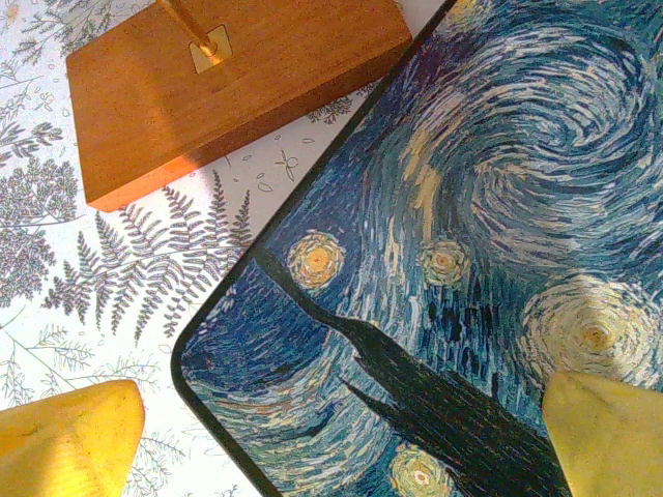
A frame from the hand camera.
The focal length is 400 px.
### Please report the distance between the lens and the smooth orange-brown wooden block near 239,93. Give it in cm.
22.9

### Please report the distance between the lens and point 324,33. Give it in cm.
22.0

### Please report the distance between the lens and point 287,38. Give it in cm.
22.7

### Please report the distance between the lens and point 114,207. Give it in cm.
25.5

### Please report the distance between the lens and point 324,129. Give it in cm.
22.7

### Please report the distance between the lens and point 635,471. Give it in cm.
6.7

